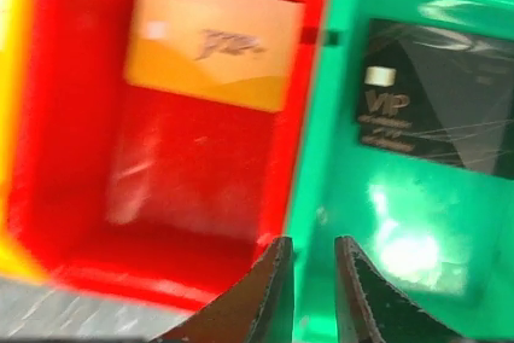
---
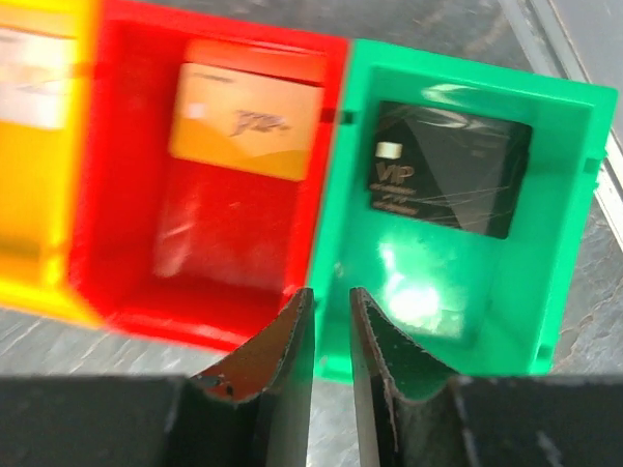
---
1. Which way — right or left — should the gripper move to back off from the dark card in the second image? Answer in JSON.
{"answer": "left"}
